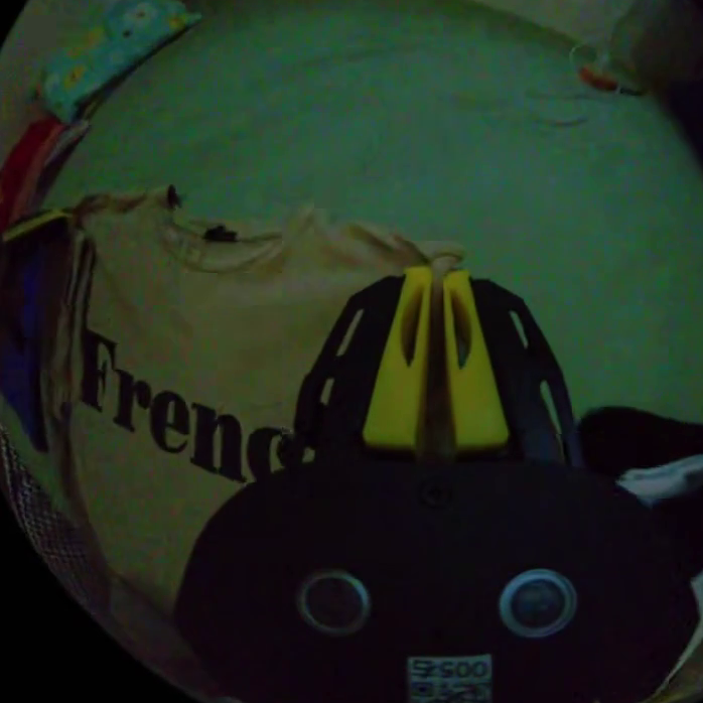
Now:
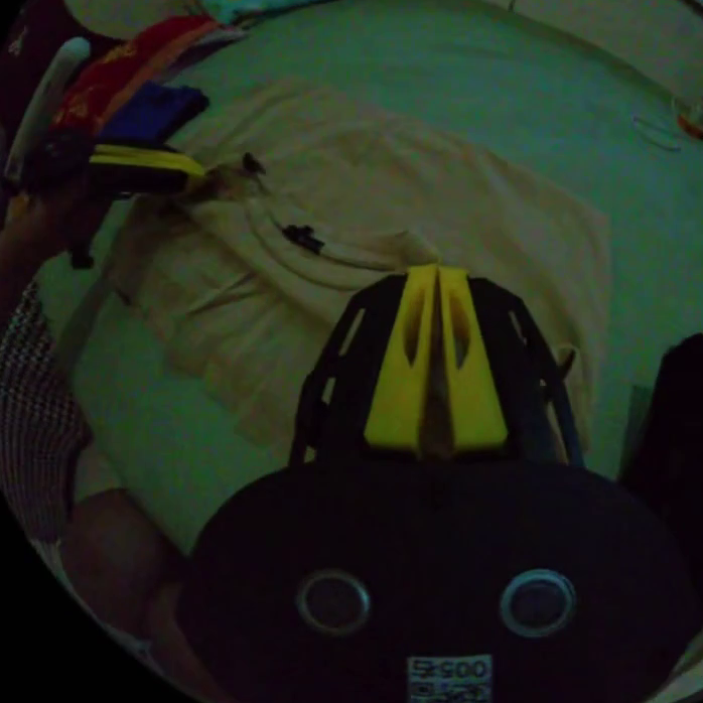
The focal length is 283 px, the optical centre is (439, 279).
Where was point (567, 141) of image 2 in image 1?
[428, 183]
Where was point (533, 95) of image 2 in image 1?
[385, 118]
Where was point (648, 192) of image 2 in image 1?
[541, 218]
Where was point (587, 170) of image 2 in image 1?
[455, 224]
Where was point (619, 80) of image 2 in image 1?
[506, 43]
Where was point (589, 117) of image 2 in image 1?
[462, 123]
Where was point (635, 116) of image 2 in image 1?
[525, 93]
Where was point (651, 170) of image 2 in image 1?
[546, 176]
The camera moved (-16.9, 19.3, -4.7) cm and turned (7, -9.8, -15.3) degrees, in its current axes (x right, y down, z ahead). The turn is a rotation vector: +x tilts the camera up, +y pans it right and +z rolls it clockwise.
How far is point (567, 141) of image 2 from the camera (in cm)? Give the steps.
Same point in image 1: (428, 183)
Lens distortion: too large to triangulate
Depth by eye ~ 51.1 cm
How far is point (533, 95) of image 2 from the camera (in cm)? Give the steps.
Same point in image 1: (385, 118)
Lens distortion: too large to triangulate
Depth by eye ~ 59.2 cm
